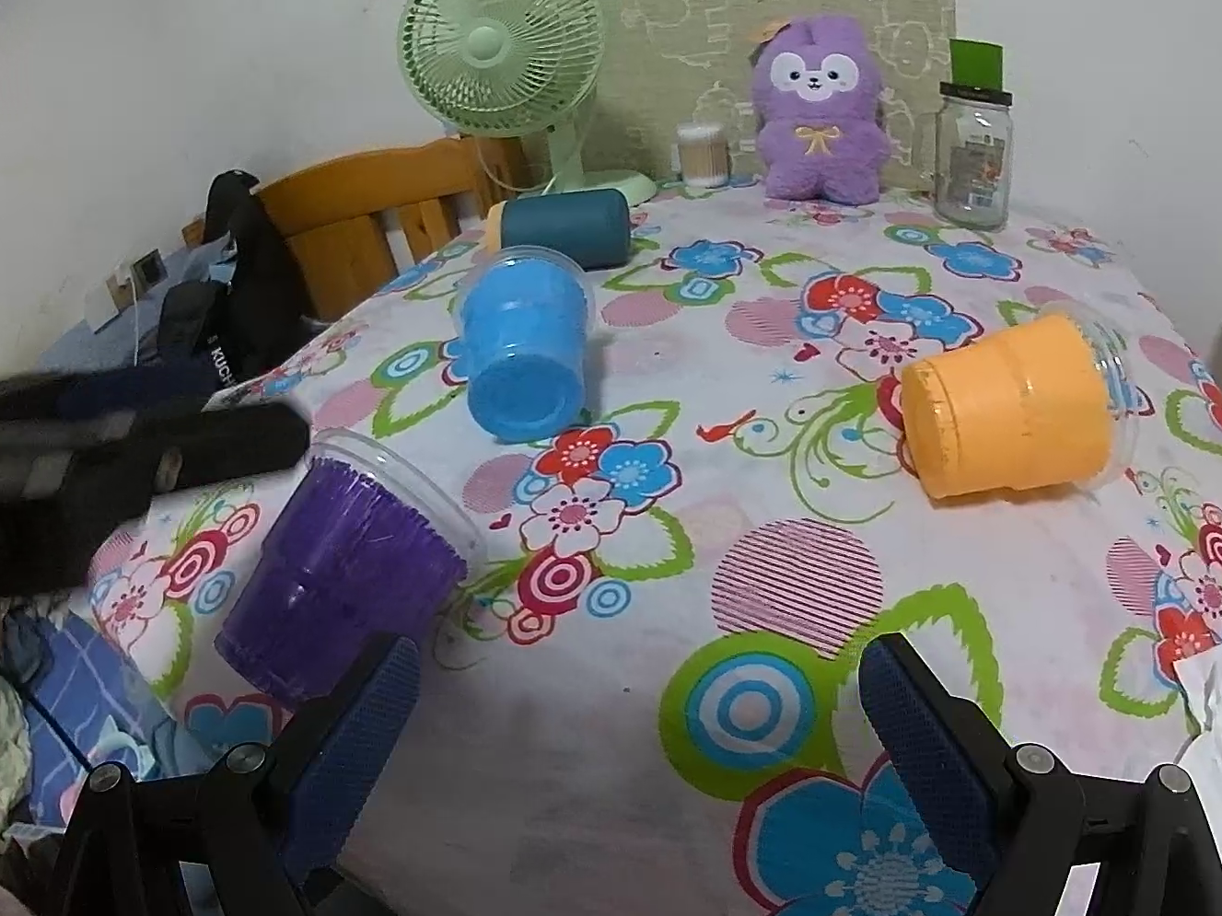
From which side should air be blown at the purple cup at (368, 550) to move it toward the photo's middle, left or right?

Left

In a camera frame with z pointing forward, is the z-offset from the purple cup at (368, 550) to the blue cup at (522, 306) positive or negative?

Positive

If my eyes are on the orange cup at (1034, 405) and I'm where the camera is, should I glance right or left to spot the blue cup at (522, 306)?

Left

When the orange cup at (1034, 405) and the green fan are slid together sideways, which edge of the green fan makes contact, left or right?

Right

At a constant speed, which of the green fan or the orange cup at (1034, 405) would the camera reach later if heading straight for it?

The green fan

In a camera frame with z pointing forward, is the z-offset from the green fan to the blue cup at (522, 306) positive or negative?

Negative

